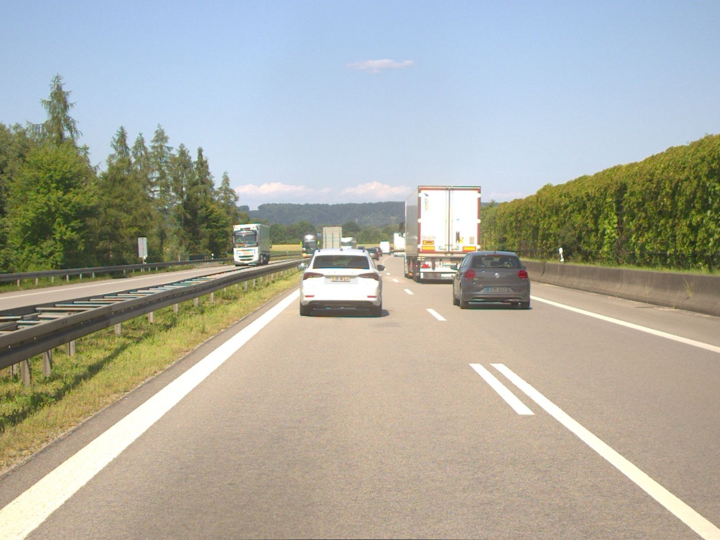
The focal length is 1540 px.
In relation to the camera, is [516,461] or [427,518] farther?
[516,461]

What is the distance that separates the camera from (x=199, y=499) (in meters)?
9.02

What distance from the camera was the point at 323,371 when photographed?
59.1 feet

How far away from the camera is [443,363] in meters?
19.4

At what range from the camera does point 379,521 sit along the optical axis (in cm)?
834

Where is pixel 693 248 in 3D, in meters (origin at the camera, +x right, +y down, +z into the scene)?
(10.08, -0.64, 46.68)

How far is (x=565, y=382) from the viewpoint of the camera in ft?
55.2

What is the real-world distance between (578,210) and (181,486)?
6420cm

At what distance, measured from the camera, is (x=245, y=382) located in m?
16.5

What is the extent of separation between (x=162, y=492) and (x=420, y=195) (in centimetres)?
6736

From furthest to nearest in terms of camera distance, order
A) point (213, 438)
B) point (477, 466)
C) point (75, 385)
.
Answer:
point (75, 385)
point (213, 438)
point (477, 466)

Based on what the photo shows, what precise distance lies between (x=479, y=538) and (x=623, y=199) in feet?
174

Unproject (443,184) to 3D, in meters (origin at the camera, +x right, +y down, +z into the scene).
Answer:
(3.39, -3.47, 62.63)

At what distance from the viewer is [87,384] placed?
1574 centimetres

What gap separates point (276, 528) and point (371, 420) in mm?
5075

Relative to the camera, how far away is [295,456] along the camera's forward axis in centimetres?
1091

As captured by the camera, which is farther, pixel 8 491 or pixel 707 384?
pixel 707 384

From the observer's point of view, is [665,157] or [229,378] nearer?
[229,378]

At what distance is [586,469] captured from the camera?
10313mm

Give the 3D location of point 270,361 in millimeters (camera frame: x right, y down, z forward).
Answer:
(-1122, 1142, 19305)

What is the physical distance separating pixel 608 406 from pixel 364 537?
6.93m

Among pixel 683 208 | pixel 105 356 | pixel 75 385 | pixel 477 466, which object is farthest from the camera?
pixel 683 208

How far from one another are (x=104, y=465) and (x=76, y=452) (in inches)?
25.6
